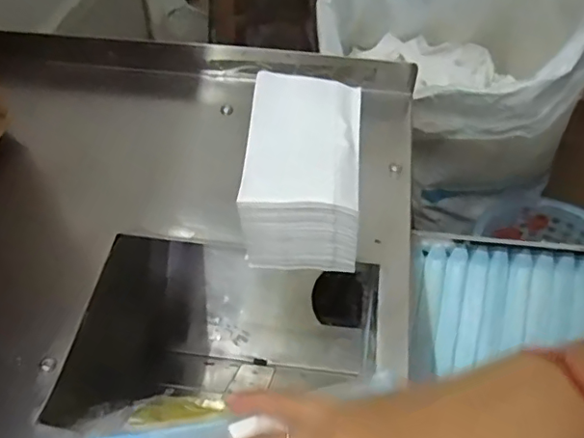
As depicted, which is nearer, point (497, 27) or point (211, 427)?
point (211, 427)

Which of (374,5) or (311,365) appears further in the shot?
(374,5)

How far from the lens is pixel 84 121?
463 millimetres

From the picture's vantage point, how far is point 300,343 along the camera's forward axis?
48.8 centimetres

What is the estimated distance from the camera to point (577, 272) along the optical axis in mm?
389

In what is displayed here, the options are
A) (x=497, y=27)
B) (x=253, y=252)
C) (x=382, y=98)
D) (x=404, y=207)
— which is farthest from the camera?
(x=497, y=27)

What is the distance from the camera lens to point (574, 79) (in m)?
0.669

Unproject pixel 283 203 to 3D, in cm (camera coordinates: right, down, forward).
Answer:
(-0.4, -0.8, 29.0)

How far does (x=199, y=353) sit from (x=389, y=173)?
0.235 metres

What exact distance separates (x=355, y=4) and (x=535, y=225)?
0.516 meters

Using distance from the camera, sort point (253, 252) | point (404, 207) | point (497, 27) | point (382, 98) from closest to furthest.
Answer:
point (253, 252) < point (404, 207) < point (382, 98) < point (497, 27)

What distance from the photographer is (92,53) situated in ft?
1.552

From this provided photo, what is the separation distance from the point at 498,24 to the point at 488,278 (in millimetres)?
633

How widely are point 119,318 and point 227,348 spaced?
0.097 metres

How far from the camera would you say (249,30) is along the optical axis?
1543mm

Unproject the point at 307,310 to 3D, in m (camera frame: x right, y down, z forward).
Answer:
(0.014, 0.080, 0.490)

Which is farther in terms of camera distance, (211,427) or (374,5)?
(374,5)

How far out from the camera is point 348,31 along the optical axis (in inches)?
39.78

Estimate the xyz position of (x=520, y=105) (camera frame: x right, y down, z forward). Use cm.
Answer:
(26.9, -13.3, 65.2)

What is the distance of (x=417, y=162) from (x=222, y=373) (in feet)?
1.834

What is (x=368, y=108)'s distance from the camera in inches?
18.52

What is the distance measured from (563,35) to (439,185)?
0.295m

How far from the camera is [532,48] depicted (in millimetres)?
904
